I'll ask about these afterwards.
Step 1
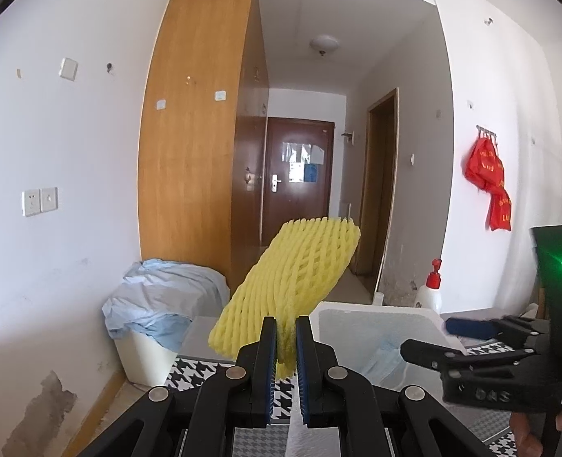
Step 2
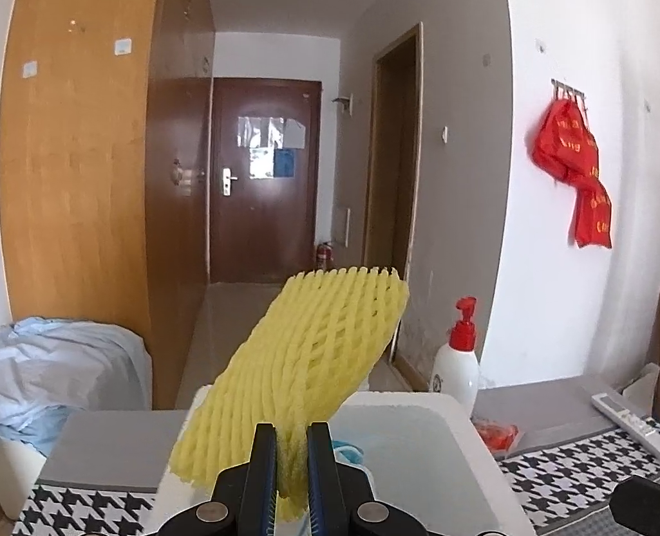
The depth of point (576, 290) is five feet.
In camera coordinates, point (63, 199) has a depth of four feet.
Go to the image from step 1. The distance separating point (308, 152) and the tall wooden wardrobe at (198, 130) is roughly nine feet.
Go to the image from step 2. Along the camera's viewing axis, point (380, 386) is seven feet out.
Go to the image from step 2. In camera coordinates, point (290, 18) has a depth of ten feet.
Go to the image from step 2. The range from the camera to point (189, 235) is eight feet.
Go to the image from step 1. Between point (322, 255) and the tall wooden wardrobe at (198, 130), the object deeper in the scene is the tall wooden wardrobe at (198, 130).
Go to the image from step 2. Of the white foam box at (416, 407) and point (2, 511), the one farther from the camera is point (2, 511).
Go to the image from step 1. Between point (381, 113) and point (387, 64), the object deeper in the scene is point (381, 113).
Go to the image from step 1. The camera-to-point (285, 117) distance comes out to twelve feet.
